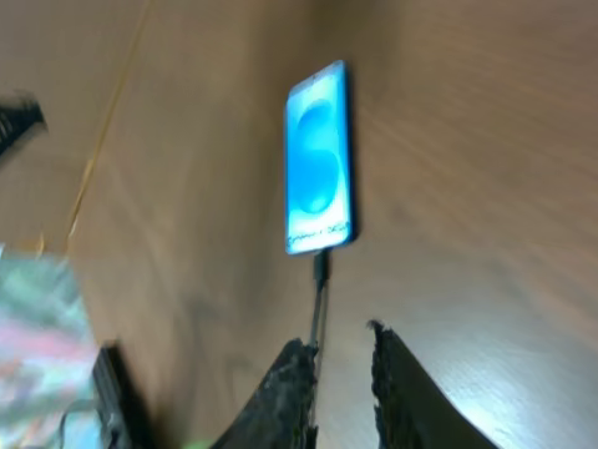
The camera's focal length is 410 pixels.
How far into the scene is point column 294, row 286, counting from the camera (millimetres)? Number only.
357
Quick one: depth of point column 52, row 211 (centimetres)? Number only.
83.9
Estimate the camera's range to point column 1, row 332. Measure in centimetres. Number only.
91.6
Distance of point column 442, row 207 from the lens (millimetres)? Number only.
263
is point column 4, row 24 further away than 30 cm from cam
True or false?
true
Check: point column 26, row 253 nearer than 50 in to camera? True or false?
true
